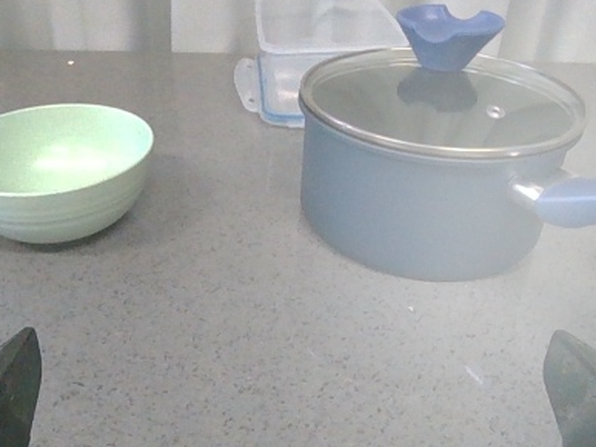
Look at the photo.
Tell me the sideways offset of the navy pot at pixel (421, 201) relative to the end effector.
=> Looks like 92 mm right.
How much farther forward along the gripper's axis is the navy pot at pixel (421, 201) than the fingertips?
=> The navy pot at pixel (421, 201) is 206 mm ahead.
